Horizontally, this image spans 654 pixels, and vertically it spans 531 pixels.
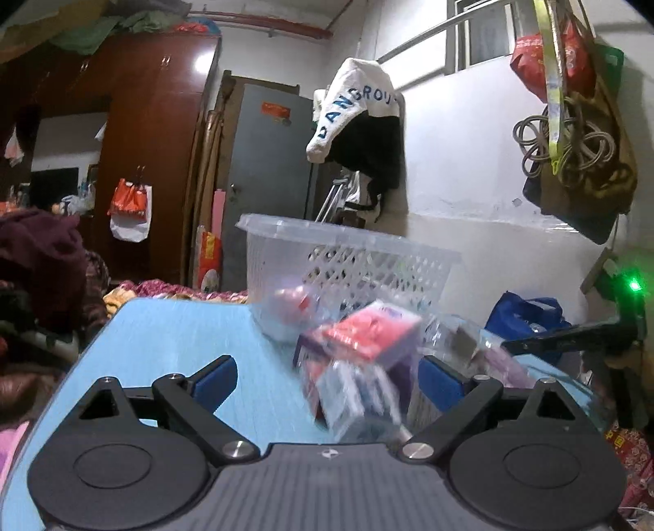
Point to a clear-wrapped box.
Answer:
[356,398]

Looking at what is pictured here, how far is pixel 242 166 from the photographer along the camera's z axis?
241.2 centimetres

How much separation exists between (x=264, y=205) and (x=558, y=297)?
2397mm

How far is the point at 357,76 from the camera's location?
116.2 cm

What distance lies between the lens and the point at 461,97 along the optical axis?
3.213 feet

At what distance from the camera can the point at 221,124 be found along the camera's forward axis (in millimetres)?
2349

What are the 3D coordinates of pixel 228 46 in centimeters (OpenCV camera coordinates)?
(-97.7, -239.7, 215.8)

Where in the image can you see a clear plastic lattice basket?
[348,253]

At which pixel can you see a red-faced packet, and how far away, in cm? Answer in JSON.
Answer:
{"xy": [370, 333], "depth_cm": 23.7}

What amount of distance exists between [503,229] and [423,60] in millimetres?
1021

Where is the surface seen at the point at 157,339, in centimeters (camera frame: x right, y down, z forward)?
(-17.7, 5.1, 28.0)

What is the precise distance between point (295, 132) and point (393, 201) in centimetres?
155.7

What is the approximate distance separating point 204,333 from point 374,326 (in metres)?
0.190

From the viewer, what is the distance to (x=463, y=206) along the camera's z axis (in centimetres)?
103.0

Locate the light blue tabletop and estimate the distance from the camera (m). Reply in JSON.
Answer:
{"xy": [176, 339], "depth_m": 0.290}

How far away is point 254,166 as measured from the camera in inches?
96.51

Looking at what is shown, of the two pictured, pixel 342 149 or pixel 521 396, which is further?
pixel 342 149

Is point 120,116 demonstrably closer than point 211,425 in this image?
No

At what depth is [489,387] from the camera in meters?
0.088

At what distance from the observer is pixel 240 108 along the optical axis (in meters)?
2.243
